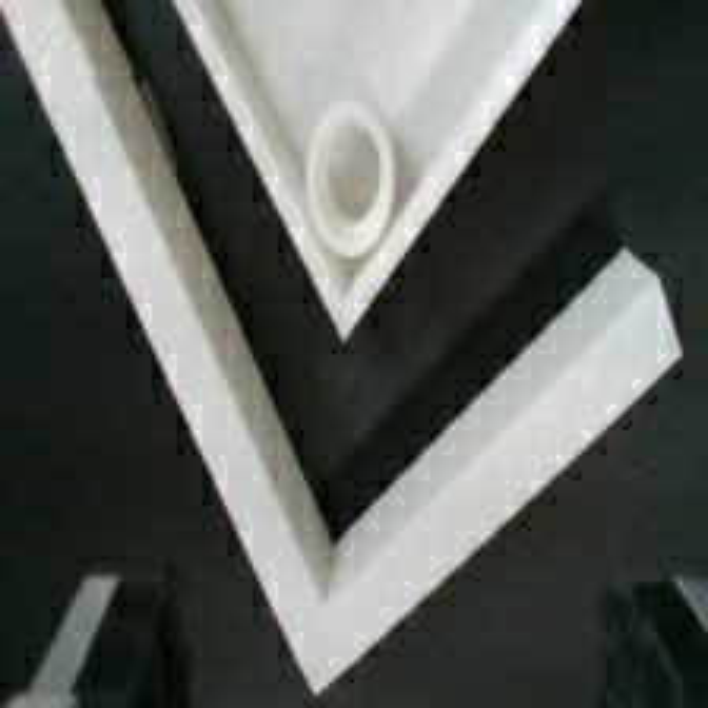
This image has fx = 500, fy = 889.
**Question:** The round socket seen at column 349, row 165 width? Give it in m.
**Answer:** I'd estimate 0.03 m.

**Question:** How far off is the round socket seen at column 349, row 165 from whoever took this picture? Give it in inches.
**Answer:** Somewhere near 8 in.

